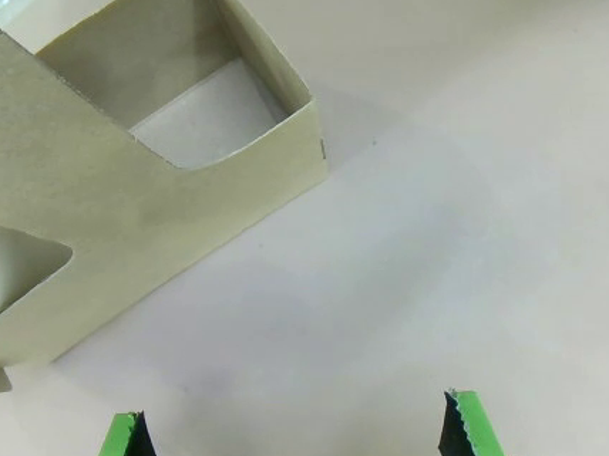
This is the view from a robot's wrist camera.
Does pixel x=430, y=66 fall at a range of less than 50 centimetres from the camera? Yes or no?
=> yes
Say the depth of the carrier seen at x=115, y=223. Tell me briefly. Not visible? Then just say missing.
=> Somewhere near 16.5 centimetres.
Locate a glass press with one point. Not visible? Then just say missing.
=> missing
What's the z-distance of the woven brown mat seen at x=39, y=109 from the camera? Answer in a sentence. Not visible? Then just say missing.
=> missing
